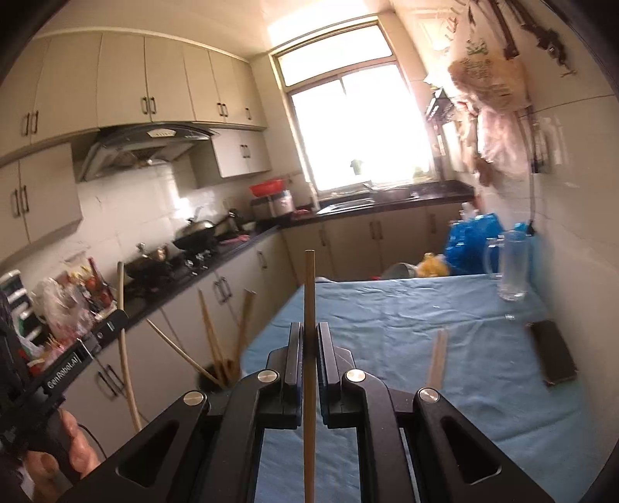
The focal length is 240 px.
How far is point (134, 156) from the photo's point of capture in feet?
3.307

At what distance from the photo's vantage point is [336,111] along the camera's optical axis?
1833 millimetres

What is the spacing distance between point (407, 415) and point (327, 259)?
1.715 meters

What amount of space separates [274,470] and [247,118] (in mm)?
2248

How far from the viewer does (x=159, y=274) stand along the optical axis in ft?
3.672

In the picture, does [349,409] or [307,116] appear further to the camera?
[307,116]

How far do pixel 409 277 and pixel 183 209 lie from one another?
5.285 ft

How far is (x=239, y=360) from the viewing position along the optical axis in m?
0.325

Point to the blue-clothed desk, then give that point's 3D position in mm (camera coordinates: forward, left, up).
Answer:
(406,310), at (513, -238, -99)

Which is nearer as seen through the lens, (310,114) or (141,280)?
(141,280)

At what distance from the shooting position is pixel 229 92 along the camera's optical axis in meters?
1.526

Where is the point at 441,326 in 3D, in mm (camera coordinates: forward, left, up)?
(423, -283, -122)

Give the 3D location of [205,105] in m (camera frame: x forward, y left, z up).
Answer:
(1.318, 0.723, 1.177)

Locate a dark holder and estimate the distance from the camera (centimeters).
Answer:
(212,381), 33.0 centimeters

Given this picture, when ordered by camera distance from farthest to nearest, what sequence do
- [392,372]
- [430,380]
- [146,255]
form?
[146,255] > [392,372] > [430,380]

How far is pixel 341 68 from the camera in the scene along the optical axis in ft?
5.233

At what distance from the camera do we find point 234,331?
130.2 centimetres

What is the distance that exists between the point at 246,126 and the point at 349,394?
2.189 m

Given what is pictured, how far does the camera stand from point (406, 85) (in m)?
1.441
